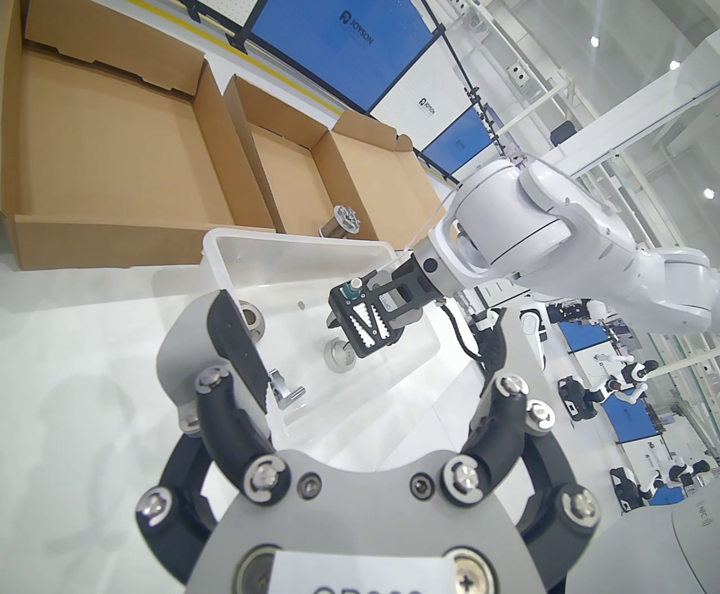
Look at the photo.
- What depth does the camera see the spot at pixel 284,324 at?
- Somewhere near 14.4 inches.
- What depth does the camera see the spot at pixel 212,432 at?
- Somewhere near 2.8 inches.
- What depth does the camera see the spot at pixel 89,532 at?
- Somewhere near 6.6 inches.
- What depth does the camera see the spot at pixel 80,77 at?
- Somewhere near 11.7 inches.
